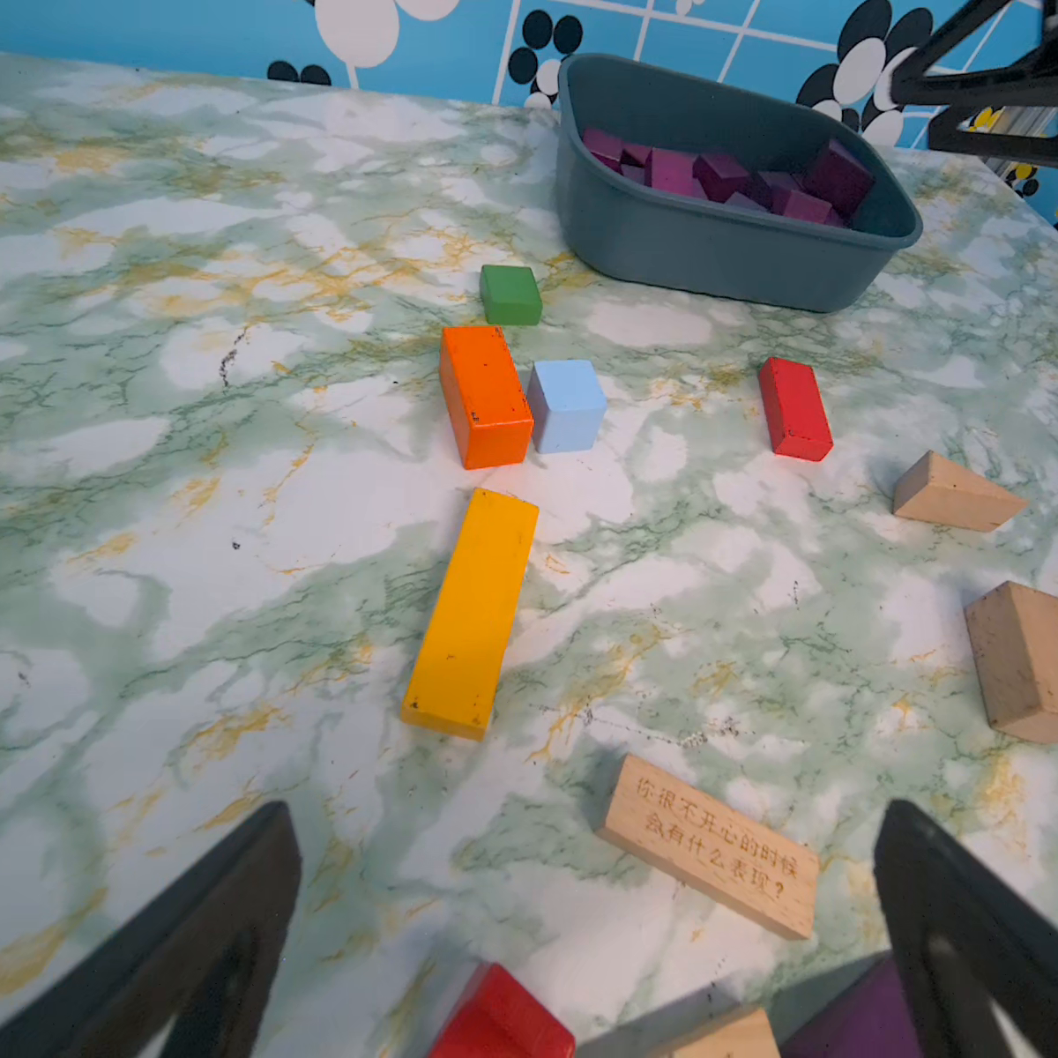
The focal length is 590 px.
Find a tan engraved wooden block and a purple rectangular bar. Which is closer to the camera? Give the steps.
Tan engraved wooden block: at (679, 828), depth ≈ 20.2 cm
Purple rectangular bar: at (761, 189), depth ≈ 45.3 cm
Compare the depths: 20.2 < 45.3
Answer: tan engraved wooden block
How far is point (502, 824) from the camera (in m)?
0.203
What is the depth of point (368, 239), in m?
0.350
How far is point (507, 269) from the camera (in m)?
0.343
